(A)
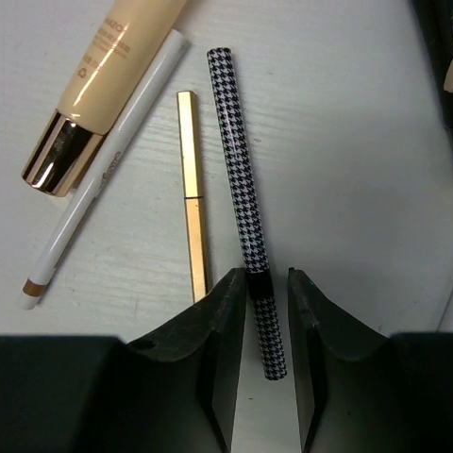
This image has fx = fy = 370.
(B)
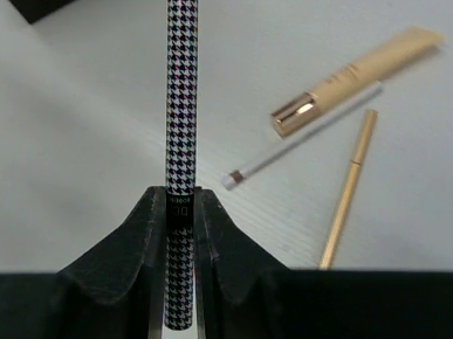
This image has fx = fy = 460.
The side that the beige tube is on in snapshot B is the right.
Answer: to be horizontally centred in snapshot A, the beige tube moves right.
